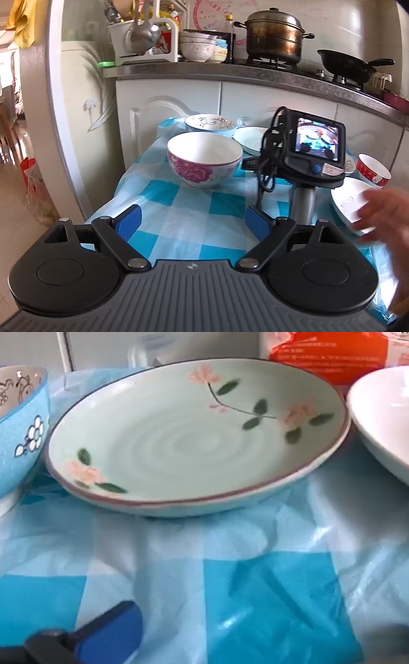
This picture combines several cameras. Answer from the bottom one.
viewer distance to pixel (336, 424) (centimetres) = 20.3
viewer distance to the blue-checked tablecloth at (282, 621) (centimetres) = 14.0
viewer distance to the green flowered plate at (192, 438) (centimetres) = 24.9
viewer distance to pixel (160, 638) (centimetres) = 14.1
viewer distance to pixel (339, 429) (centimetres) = 19.6
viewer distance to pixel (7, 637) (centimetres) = 14.7
